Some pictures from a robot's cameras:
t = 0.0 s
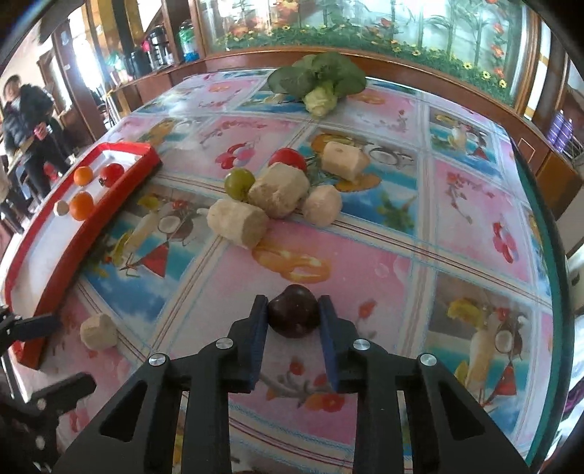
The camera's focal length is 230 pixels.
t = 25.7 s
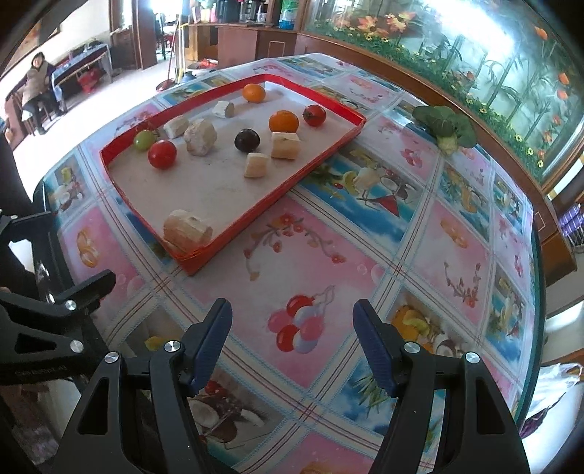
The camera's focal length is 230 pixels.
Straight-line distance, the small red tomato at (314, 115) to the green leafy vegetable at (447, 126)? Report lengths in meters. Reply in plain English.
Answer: Around 0.274 m.
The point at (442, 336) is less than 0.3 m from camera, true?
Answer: Yes
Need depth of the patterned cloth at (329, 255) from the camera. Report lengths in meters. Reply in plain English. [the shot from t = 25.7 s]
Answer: 0.190 m.
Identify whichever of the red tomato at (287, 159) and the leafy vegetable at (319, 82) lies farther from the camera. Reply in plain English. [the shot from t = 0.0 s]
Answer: Farther: the leafy vegetable
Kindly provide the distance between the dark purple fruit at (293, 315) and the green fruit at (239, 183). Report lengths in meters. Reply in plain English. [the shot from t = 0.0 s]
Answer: My estimate is 0.105 m.
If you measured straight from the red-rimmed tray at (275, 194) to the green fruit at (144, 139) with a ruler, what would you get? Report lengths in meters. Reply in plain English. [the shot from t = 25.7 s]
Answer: It comes to 0.180 m.
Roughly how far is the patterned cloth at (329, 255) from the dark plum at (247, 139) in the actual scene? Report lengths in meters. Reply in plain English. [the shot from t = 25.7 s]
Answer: About 0.146 m, straight-line.
